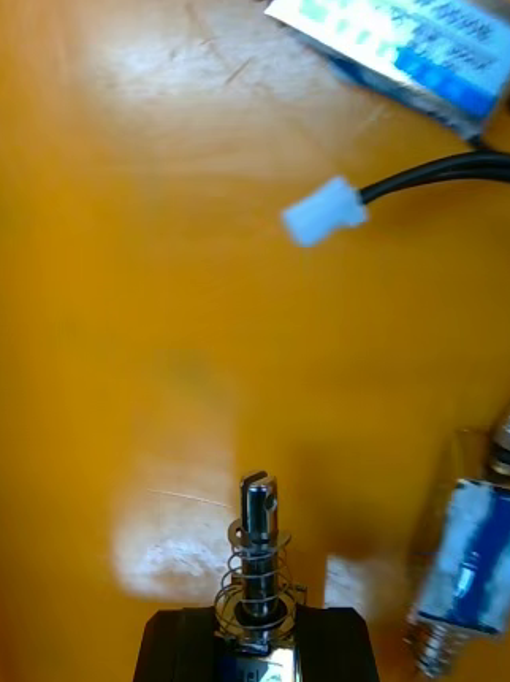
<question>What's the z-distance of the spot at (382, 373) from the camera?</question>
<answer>About 10.2 centimetres from the camera.</answer>
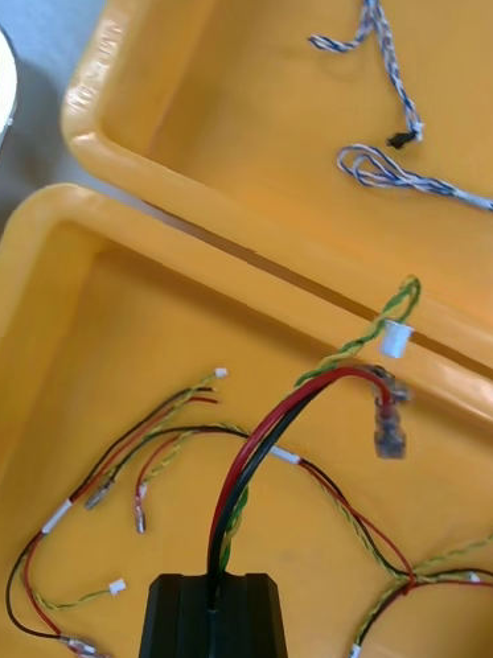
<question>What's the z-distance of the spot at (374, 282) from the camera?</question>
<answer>About 20.6 centimetres from the camera.</answer>
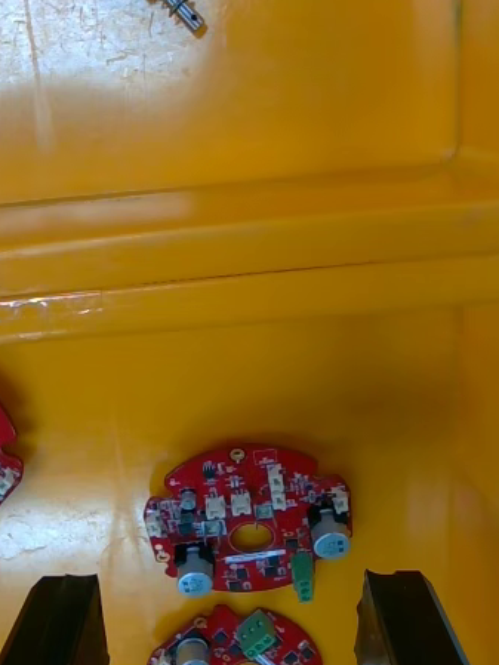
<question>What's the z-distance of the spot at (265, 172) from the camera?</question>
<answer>About 21.9 centimetres from the camera.</answer>
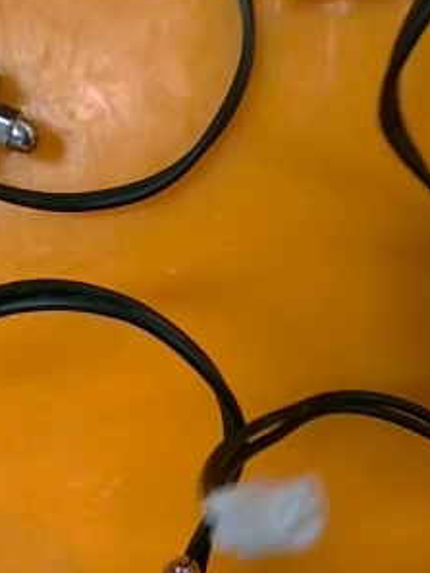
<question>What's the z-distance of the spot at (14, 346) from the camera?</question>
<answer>About 11.8 centimetres from the camera.</answer>
